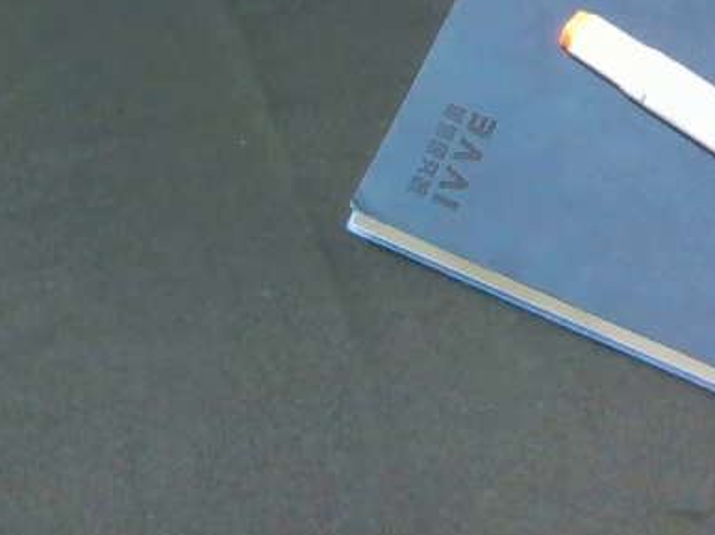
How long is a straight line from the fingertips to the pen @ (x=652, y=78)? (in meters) 0.306
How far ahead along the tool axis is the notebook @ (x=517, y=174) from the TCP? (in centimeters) 24.5
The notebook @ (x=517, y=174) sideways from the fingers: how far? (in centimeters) right 9.2
